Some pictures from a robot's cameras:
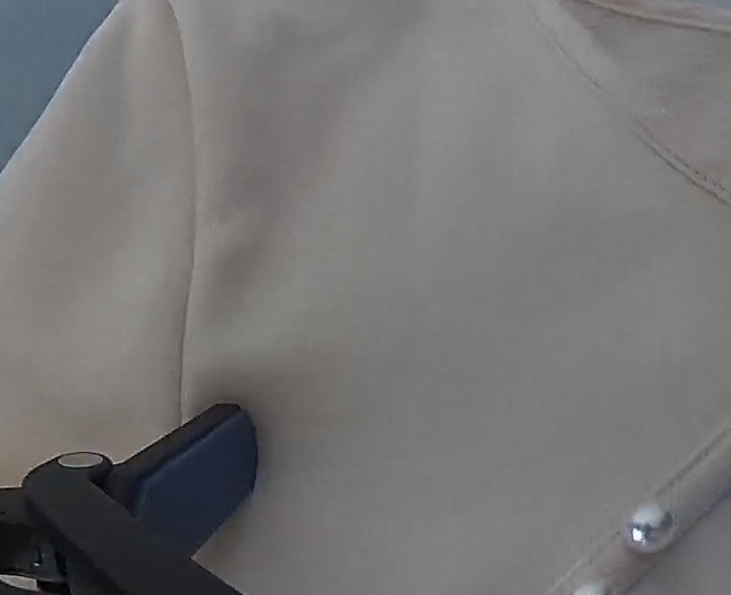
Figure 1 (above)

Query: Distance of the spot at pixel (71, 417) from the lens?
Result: roughly 151 mm
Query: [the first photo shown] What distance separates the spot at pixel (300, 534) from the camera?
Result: roughly 151 mm
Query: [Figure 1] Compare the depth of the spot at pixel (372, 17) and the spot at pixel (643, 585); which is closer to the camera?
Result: the spot at pixel (643, 585)
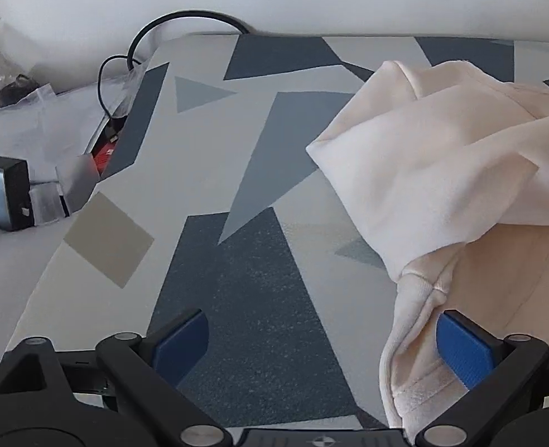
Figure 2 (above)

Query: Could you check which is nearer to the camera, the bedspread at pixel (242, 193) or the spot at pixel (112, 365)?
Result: the spot at pixel (112, 365)
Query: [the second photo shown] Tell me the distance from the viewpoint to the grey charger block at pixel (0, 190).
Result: roughly 290 mm
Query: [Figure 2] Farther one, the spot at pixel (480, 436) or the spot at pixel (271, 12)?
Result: the spot at pixel (271, 12)
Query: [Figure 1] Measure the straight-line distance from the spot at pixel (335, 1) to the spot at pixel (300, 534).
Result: roughly 111 mm
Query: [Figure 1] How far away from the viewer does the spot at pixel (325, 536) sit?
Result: roughly 151 mm
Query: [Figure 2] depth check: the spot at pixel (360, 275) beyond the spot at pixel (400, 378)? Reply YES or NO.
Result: YES
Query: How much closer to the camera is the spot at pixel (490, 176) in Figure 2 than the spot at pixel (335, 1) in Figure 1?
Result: 24 mm
